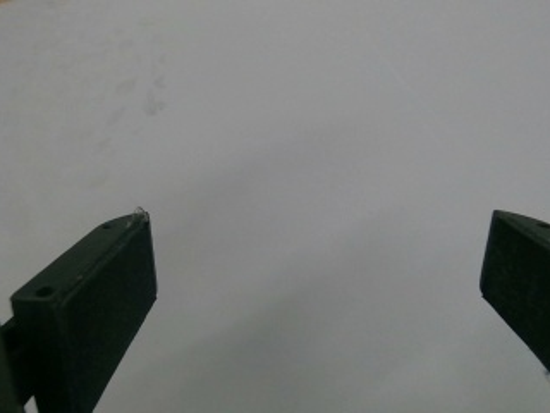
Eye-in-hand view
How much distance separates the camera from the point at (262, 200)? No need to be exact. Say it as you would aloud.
seventeen centimetres
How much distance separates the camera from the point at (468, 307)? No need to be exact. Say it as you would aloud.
fourteen centimetres
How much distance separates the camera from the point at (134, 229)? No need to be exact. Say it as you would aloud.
nine centimetres
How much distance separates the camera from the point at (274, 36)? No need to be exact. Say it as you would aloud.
twenty-four centimetres
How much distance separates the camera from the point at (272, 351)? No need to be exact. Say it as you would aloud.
fourteen centimetres
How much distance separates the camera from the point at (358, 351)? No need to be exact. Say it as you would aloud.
thirteen centimetres
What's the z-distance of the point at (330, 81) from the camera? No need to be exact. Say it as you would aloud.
twenty-two centimetres
